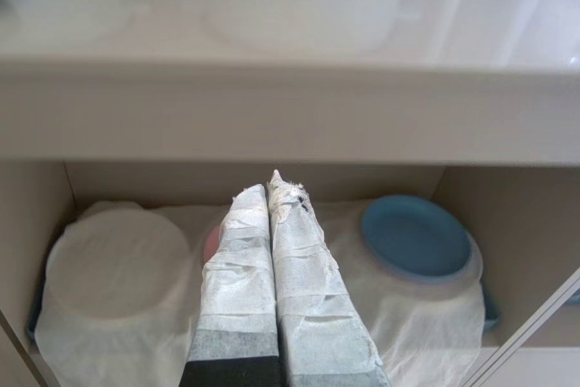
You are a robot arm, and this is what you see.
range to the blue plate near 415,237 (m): 0.751
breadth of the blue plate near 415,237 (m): 0.187
